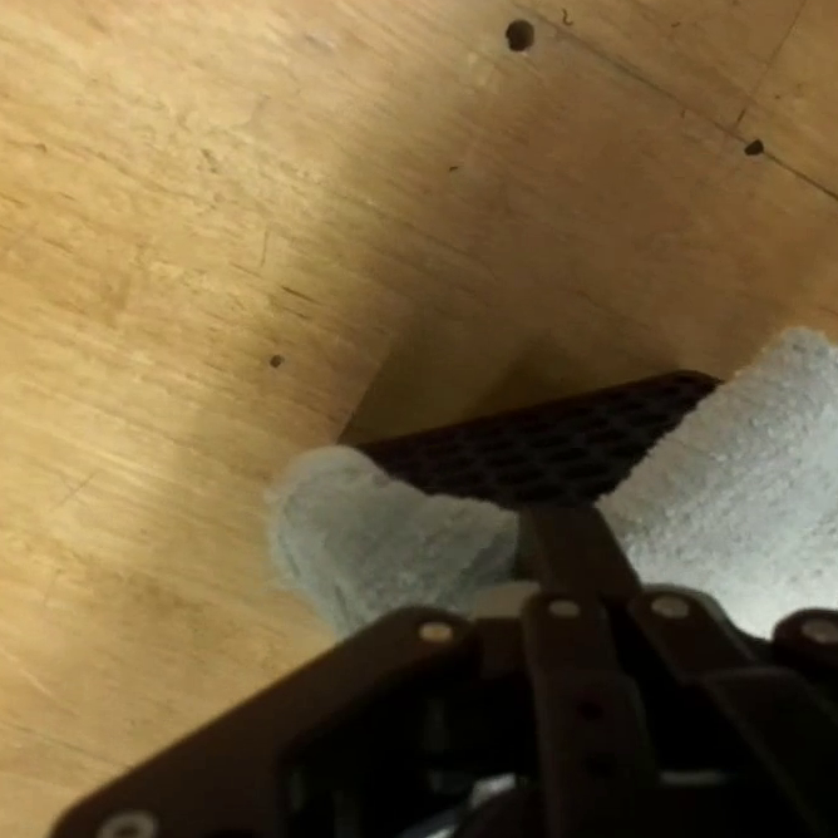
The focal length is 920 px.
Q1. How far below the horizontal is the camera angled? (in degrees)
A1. around 76°

